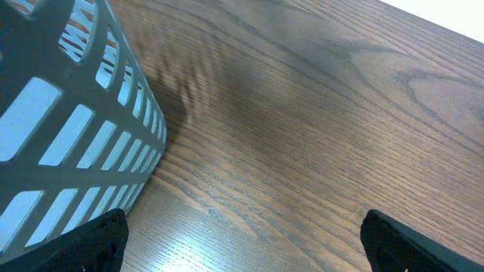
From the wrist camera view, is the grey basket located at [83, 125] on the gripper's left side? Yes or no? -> Yes.
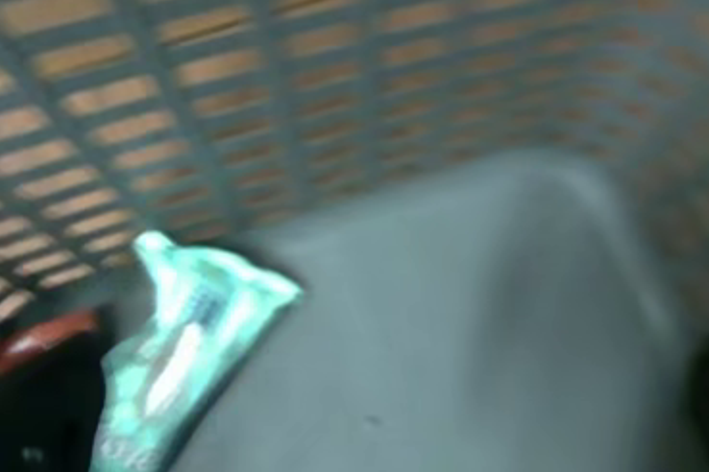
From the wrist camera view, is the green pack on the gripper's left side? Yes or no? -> Yes.
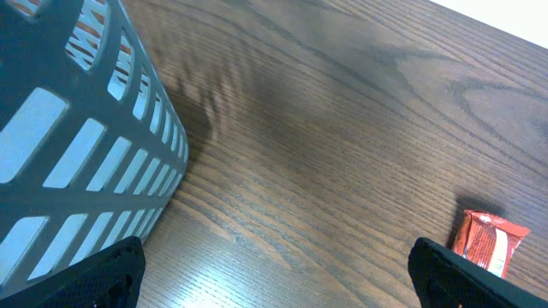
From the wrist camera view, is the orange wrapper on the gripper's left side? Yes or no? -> No.
